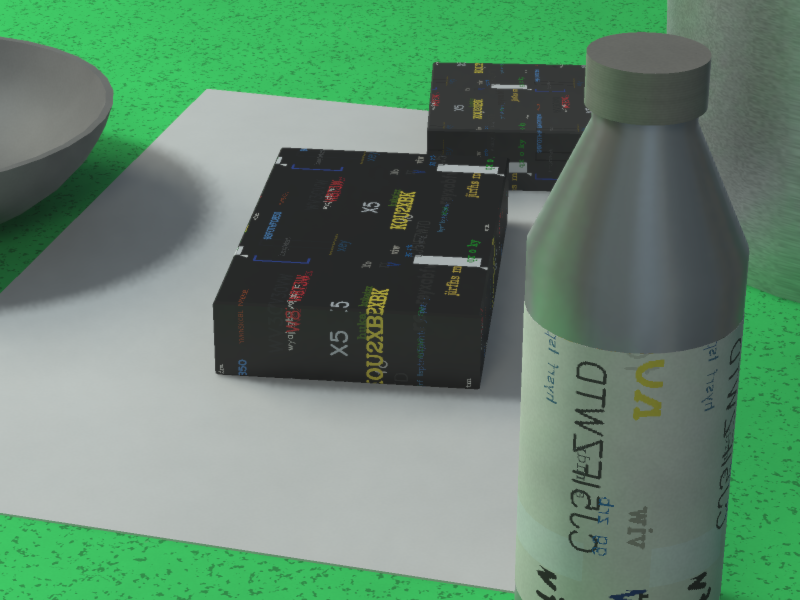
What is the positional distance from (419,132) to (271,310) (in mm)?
233

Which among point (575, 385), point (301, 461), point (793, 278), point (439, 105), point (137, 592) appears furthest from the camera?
point (439, 105)

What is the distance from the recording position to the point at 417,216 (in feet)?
2.482

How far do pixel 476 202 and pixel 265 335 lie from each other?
0.113 meters

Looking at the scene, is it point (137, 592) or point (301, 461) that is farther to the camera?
point (301, 461)

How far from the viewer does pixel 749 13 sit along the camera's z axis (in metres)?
0.728

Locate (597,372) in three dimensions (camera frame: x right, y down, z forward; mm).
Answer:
(48, 18, 512)

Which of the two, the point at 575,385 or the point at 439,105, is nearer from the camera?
the point at 575,385

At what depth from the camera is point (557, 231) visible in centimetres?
51.1

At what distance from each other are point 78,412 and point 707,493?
0.236m

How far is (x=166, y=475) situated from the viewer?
64.6cm

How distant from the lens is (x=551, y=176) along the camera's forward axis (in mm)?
844

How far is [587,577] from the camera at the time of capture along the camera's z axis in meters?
0.538

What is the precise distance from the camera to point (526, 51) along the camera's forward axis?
1.003 meters

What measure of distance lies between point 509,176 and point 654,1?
26.5 centimetres

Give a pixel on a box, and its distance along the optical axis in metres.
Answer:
[509, 116], 0.851 metres

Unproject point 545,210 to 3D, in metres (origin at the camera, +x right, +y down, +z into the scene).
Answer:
(0.036, -0.022, 0.520)

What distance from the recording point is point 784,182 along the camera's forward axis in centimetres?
74.1
